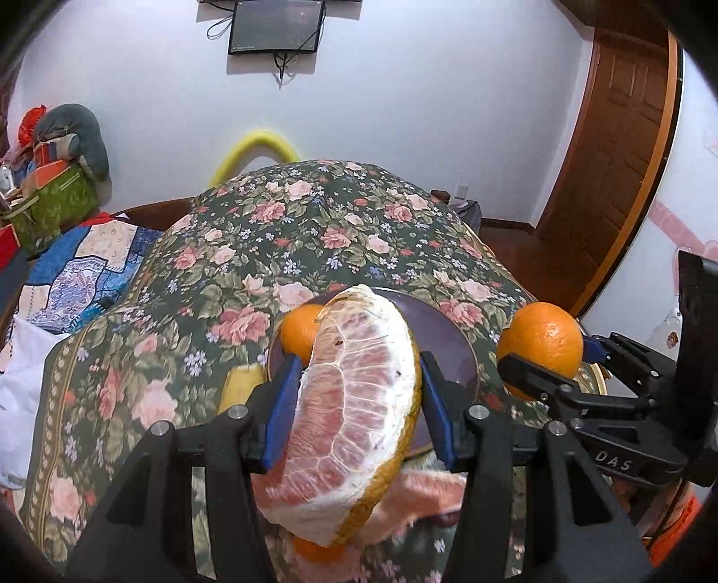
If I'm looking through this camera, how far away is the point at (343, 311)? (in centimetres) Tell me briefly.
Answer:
I'd estimate 12.4 cm.
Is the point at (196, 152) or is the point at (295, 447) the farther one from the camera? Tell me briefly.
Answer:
I think the point at (196, 152).
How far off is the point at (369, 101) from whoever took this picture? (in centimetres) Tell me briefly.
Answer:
Approximately 114.6 cm.
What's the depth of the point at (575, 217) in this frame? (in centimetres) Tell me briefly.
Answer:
About 155.2 cm.
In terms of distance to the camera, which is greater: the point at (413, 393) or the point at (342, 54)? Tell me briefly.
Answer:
The point at (342, 54) lies farther out.
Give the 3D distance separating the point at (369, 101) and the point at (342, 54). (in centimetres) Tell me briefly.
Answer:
Estimated: 28.8 cm.
